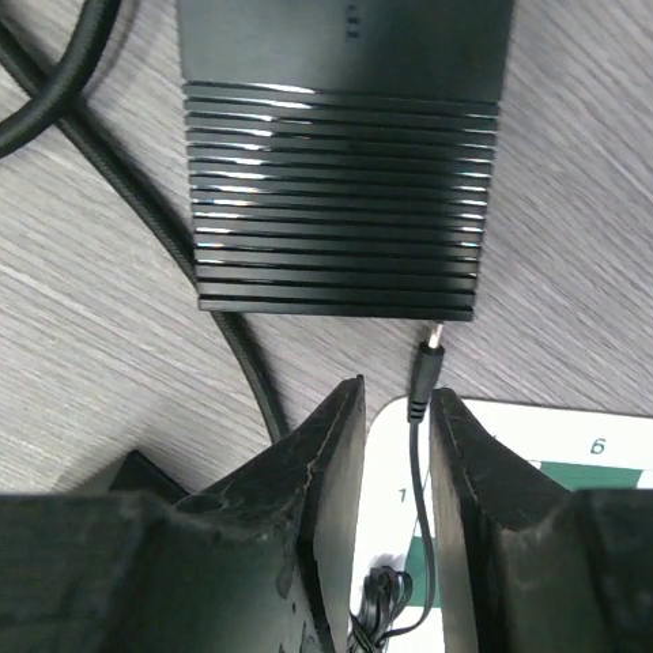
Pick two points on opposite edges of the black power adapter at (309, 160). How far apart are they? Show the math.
Actual span ≈ 6.5 cm
Edges: (189, 160), (491, 160)
Apparent span = 491 - 189 = 302 px
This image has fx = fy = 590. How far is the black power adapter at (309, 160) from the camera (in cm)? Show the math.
Depth = focal length · actual span / apparent span = 590 · 6.5 / 302 = 12.7 cm
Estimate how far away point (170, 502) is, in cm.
18.6
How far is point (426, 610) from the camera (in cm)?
22.5
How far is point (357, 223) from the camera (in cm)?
13.2
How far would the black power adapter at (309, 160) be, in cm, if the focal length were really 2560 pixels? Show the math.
Depth = focal length · actual span / apparent span = 2560 · 6.5 / 302 = 55.1 cm
